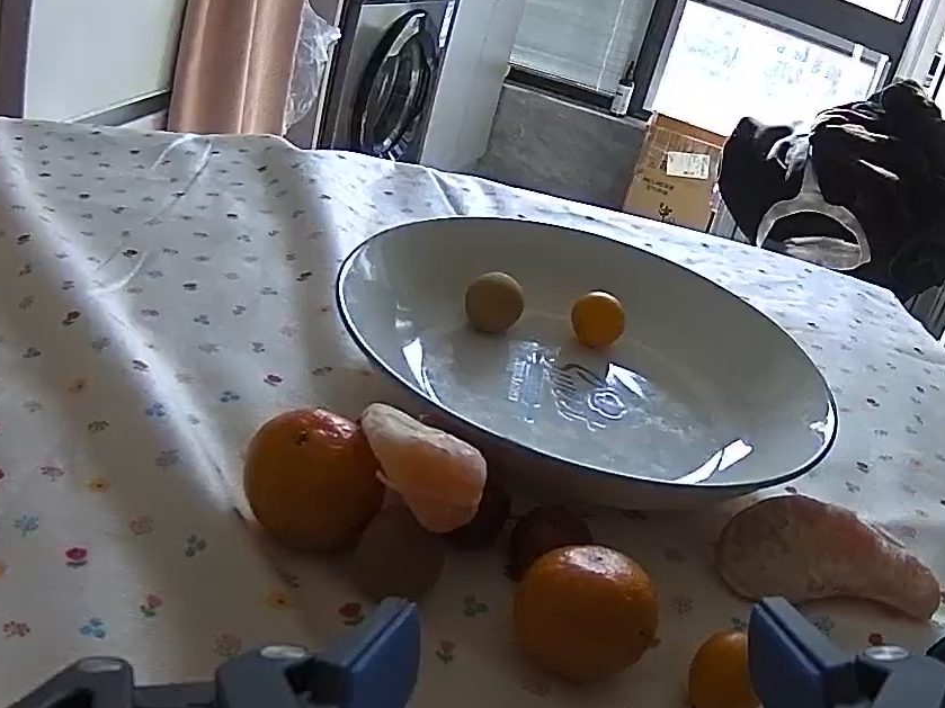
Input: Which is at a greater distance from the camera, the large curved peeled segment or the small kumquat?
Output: large curved peeled segment
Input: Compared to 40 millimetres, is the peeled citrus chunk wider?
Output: No
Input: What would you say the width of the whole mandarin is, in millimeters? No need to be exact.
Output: 39
